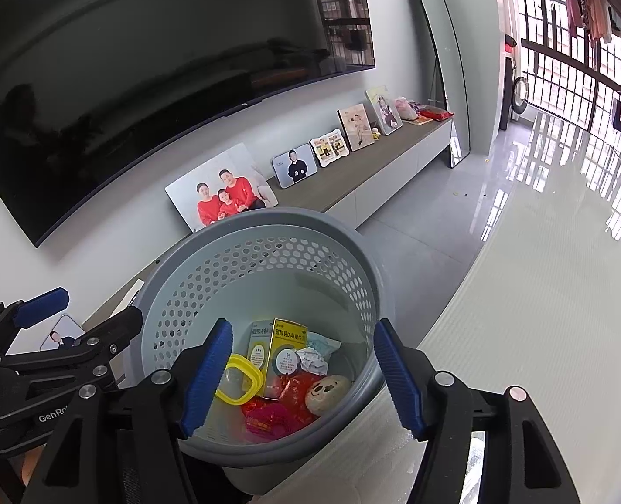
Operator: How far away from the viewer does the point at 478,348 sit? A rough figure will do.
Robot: 6 in
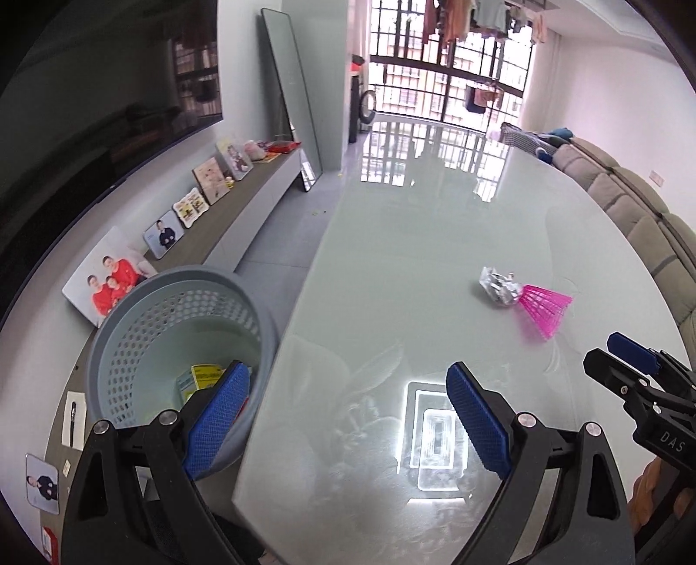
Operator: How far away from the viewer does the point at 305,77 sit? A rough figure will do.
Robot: 61 in
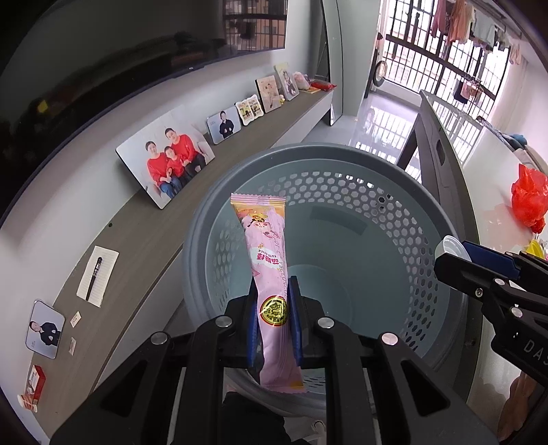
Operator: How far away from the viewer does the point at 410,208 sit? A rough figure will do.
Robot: 8 in
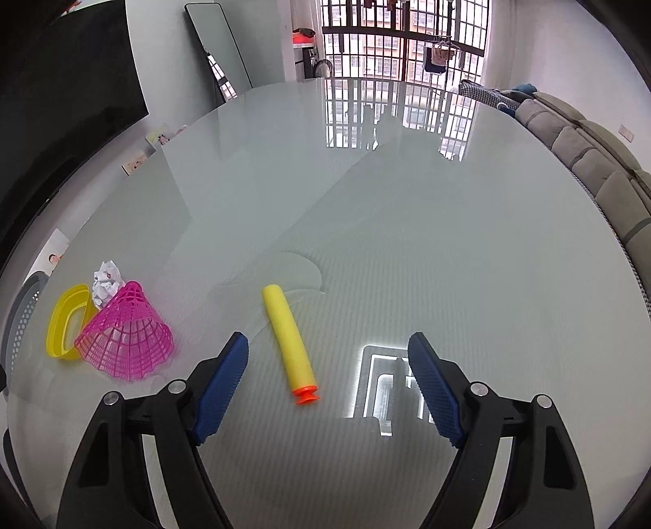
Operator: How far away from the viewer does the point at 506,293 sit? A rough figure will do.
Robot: 6 in
